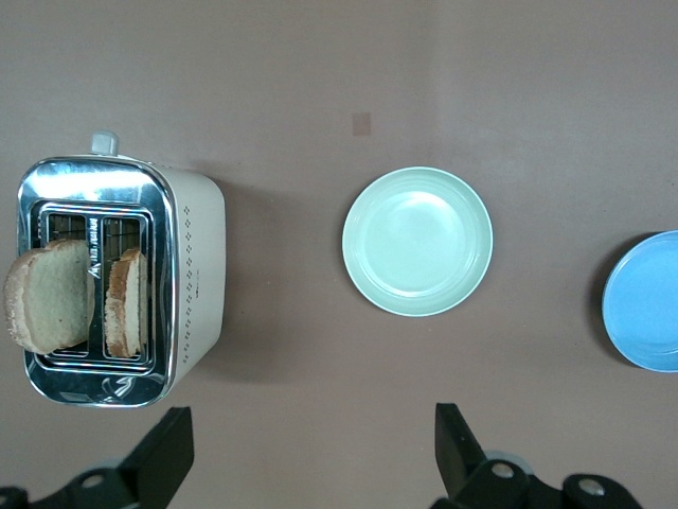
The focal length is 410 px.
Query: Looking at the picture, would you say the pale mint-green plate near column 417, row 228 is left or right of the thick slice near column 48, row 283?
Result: Right
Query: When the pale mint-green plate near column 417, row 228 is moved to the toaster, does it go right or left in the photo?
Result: Left
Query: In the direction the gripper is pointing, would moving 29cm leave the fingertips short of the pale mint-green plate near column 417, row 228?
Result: Yes
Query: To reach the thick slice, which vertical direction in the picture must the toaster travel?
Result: Down
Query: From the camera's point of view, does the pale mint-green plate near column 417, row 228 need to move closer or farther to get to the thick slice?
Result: Closer
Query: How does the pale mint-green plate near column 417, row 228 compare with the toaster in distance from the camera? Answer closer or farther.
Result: Farther
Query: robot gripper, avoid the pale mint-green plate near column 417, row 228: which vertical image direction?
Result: Down
